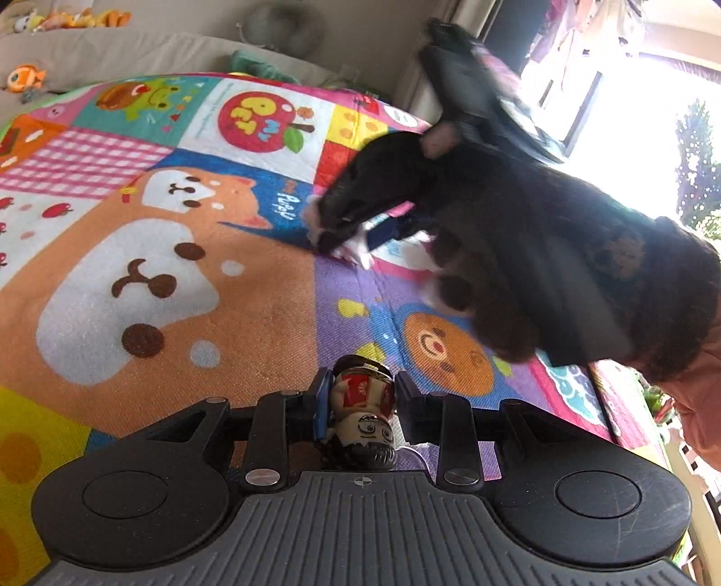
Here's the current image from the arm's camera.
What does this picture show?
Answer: A gripper's black jaws hold a small figure-like object over a colorful cartoon-patterned mat, while another dark gripper reaches in from the right holding something pale.
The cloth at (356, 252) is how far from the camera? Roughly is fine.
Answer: 27 cm
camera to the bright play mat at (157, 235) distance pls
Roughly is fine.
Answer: 21 cm
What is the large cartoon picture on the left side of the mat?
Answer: A brown and white animal face
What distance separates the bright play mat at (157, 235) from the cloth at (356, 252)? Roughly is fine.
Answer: 16 cm
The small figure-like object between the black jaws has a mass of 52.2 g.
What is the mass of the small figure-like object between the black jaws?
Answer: 52.2 g
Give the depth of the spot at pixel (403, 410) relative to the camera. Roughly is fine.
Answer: 11 cm
